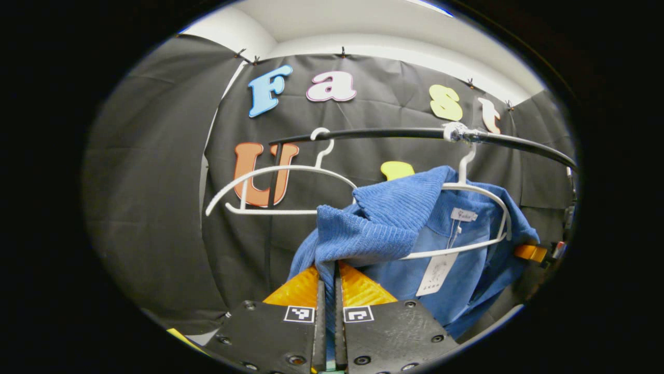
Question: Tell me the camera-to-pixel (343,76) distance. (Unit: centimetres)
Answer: 56.7

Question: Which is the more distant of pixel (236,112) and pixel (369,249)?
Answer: pixel (236,112)

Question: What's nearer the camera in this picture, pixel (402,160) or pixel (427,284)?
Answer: pixel (427,284)

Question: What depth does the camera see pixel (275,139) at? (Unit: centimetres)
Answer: 59.2

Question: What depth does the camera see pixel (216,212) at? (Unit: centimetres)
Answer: 62.6

